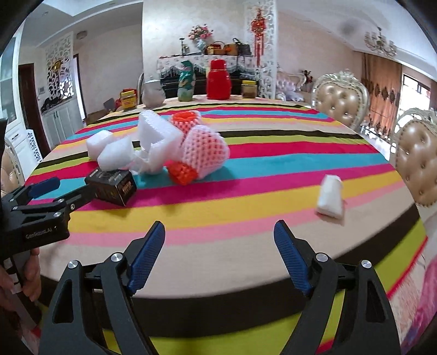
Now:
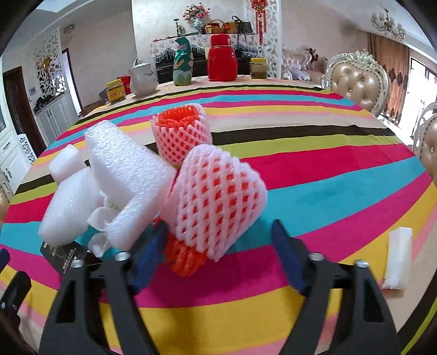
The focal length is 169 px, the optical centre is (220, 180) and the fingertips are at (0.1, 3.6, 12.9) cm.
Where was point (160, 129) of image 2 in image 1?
[174, 122]
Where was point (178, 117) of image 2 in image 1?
[185, 117]
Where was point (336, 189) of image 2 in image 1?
[285, 161]
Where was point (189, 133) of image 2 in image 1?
[191, 125]
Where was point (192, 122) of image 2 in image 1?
[193, 120]
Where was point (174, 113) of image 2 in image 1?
[182, 115]
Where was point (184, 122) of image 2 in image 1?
[189, 119]
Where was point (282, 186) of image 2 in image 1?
[245, 157]
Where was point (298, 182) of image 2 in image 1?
[257, 156]
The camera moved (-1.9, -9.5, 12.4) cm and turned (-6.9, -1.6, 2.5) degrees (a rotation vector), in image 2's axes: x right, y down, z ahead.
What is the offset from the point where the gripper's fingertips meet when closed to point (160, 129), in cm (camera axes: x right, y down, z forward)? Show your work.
In image 1: (174, 122)
Lens distortion: too large to triangulate
Depth by eye ≈ 19.7 cm
Right of the camera ≈ -7.5 cm
Down from the camera ≈ -6.5 cm
From the fingertips = (right, down, depth) − fingertips = (-7.5, -6.5, 19.7) − (0.1, 3.6, 12.9) = (-7.6, -10.1, 6.8) cm
If I closed now, would that point be between the fingertips? no
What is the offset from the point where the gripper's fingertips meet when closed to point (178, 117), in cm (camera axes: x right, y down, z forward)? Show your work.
In image 1: (185, 117)
Lens distortion: too large to triangulate
Depth by eye ≈ 20.6 cm
Right of the camera ≈ -5.5 cm
Down from the camera ≈ -8.3 cm
From the fingertips = (right, down, depth) − fingertips = (-5.5, -8.3, 20.6) − (0.1, 3.6, 12.9) = (-5.6, -11.9, 7.7) cm
If I closed now, would that point be between the fingertips? no
